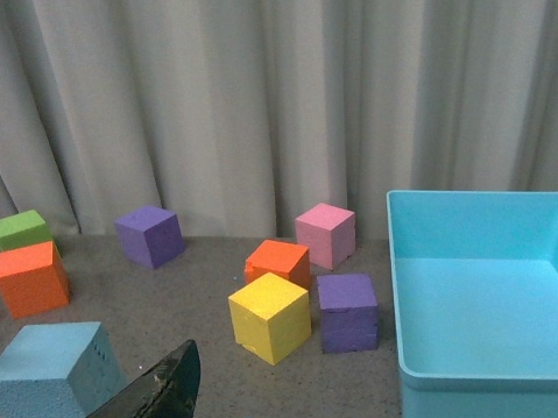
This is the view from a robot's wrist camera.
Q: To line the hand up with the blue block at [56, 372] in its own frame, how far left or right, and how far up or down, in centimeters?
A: left: 20.4 cm and down: 16.0 cm
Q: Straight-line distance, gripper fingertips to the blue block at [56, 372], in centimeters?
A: about 30.1 cm
